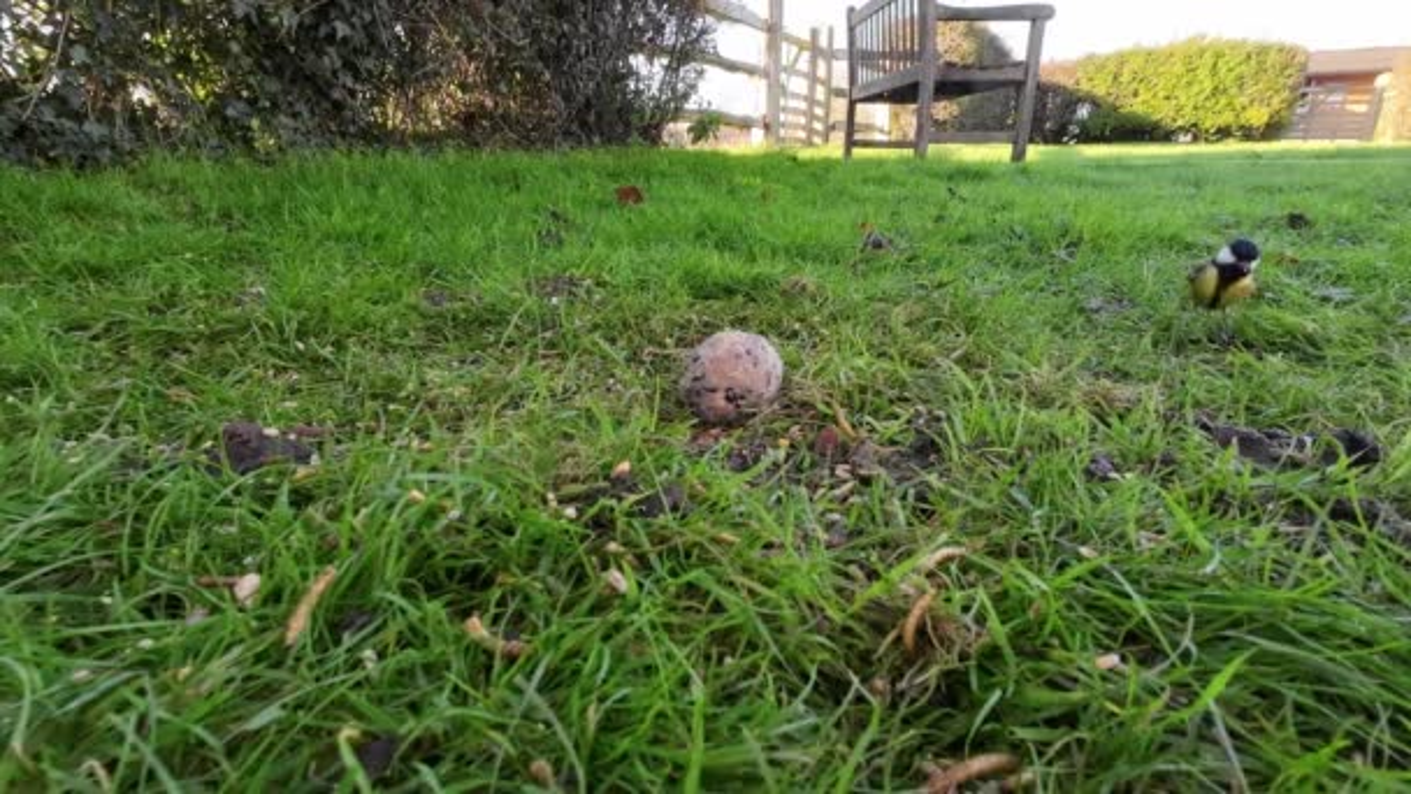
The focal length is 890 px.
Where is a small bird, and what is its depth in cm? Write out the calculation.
Pixel: (1226, 277)
Opposite edges: (1203, 305), (1254, 244)
Span in the image = √((1254 - 1203)² + (305 - 244)²) = 80 px
Actual span ≈ 8.2 cm
Distance = focal length · actual span / span in the image = 890 · 8.2 / 80 = 91.2 cm
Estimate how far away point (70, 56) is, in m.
1.316
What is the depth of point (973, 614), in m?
0.484
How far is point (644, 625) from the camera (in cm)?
47.1
